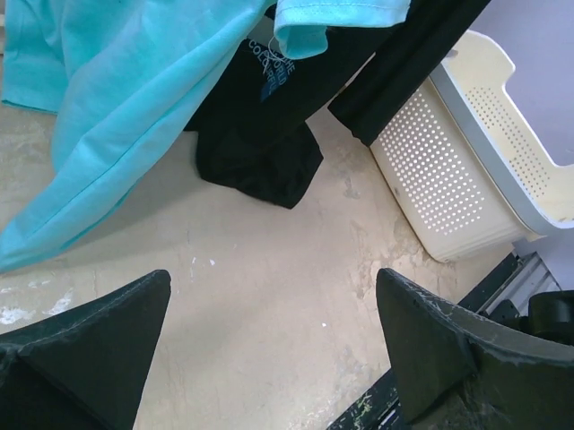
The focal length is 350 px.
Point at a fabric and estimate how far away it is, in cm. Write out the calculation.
Pixel: (419, 42)
Endpoints: (387, 40), (429, 74)
Apparent span = sqrt((429 - 387)**2 + (74 - 40)**2) = 54 px
Physical span ~ 5.7 cm
Distance = focal length * physical span / apparent span = 350 * 5.7 / 54 = 36.9 cm
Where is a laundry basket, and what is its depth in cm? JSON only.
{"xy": [471, 175], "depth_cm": 49.4}
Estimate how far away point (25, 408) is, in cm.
6.7
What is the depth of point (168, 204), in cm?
42.2
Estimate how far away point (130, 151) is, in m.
0.283
